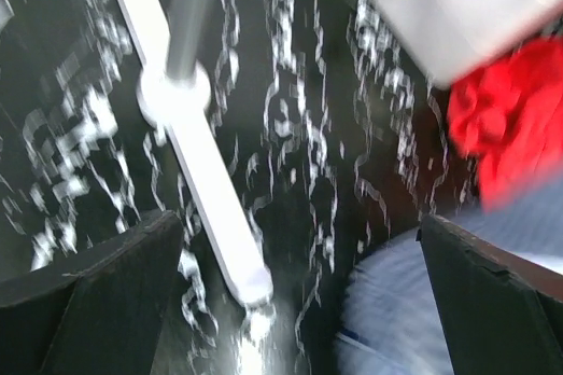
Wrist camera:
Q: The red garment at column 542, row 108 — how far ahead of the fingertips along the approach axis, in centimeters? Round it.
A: around 26 cm
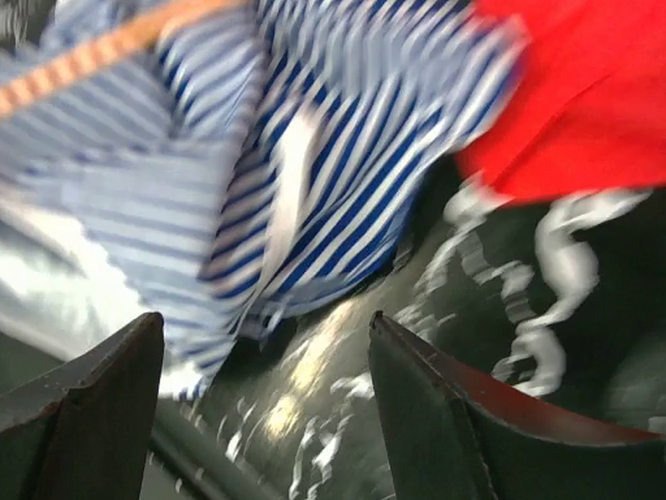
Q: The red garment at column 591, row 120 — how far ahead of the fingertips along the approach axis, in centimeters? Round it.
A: around 9 cm
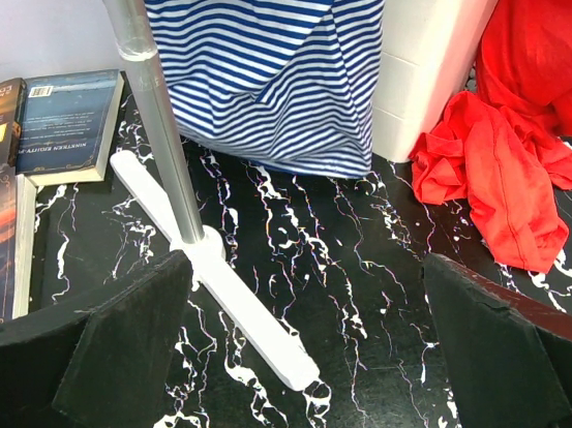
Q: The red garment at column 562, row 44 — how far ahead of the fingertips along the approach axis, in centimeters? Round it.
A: around 32 cm
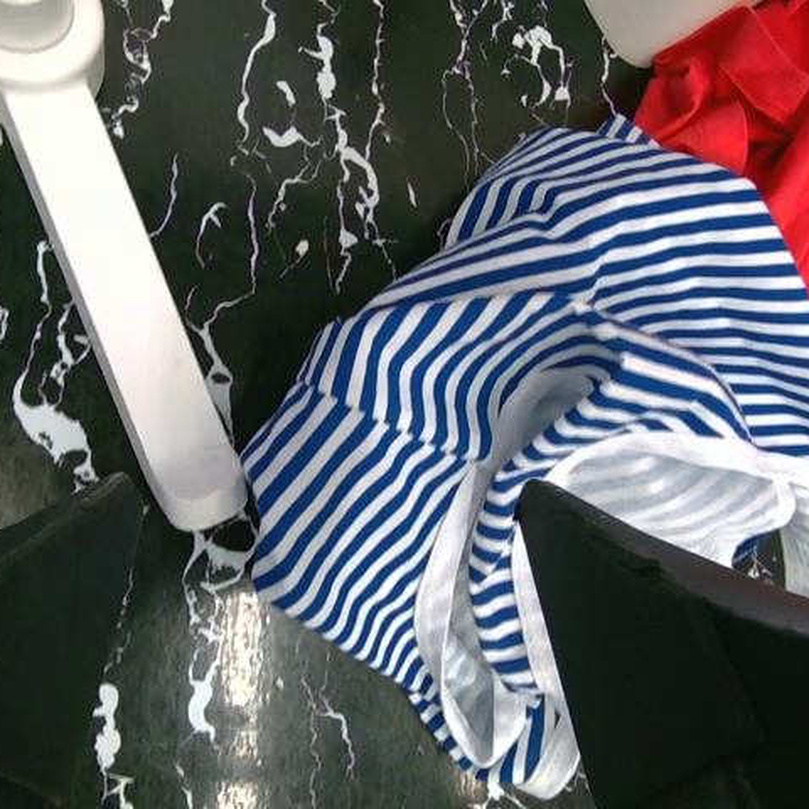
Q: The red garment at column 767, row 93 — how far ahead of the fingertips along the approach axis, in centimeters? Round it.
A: around 24 cm
